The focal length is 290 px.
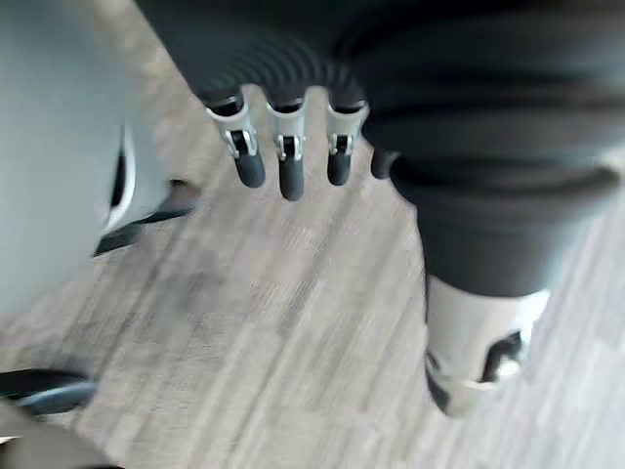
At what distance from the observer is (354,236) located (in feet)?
2.178

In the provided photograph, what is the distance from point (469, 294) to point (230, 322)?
57.8 centimetres

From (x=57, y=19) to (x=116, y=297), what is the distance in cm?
48.2

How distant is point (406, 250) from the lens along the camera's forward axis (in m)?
0.713

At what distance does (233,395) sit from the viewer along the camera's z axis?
585 mm

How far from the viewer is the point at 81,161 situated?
0.556ft

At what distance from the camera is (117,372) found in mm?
519

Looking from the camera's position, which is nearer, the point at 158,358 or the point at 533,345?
the point at 158,358

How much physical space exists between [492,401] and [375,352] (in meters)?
0.428

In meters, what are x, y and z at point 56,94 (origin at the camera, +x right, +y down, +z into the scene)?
(-0.129, -0.071, 0.141)

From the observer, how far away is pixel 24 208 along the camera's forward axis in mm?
140

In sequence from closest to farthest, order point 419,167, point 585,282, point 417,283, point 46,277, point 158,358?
1. point 419,167
2. point 46,277
3. point 158,358
4. point 417,283
5. point 585,282

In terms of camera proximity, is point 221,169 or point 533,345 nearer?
point 221,169

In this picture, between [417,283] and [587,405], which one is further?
[587,405]

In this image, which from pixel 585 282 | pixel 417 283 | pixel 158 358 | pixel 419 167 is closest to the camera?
pixel 419 167

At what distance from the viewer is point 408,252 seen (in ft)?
2.348

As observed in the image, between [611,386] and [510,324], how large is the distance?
1.458 meters

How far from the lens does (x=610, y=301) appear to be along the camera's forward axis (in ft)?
3.328

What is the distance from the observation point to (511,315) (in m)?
0.062

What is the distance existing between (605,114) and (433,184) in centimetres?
2.7

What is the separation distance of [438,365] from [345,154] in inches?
5.13

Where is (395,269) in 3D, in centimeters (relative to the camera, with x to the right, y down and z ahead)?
(17.5, 6.5, 70.4)

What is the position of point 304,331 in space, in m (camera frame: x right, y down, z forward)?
(-0.038, 0.192, 0.630)
